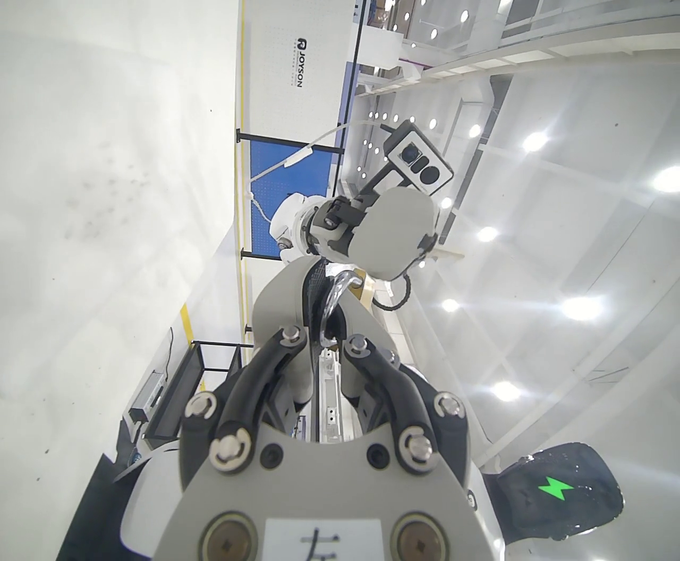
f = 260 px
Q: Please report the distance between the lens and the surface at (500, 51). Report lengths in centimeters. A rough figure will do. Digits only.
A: 652
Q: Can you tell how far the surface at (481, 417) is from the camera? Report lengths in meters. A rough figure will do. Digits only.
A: 7.07
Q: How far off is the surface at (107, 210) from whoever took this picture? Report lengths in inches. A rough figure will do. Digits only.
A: 9
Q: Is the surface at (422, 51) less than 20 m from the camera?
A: yes
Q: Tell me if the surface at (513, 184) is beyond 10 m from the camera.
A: no
